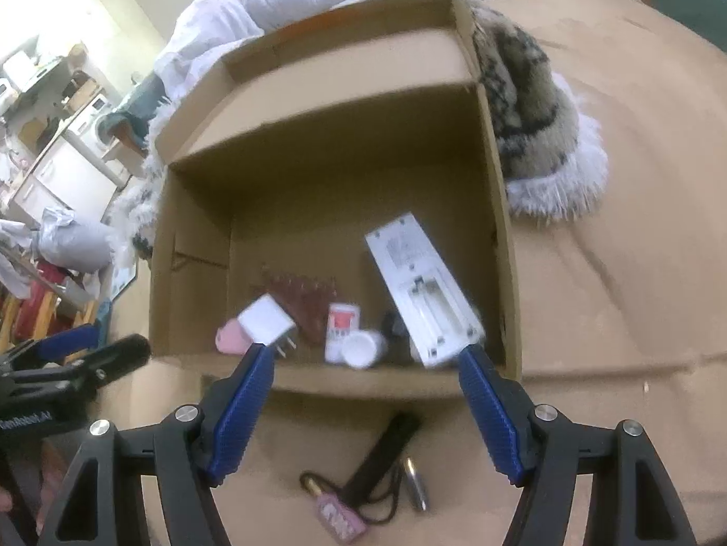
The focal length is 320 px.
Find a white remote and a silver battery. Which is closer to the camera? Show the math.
White remote: pixel (423, 291), depth ≈ 22.2 cm
Silver battery: pixel (414, 481), depth ≈ 19.6 cm
Comparison: 19.6 < 22.2
Closer: silver battery
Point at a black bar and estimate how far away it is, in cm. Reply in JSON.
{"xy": [386, 447], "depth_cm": 21.4}
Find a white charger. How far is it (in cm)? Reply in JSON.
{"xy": [266, 322], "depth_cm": 27.7}
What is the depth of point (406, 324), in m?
0.213
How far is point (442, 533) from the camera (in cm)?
16.8
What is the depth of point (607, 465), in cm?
5.4
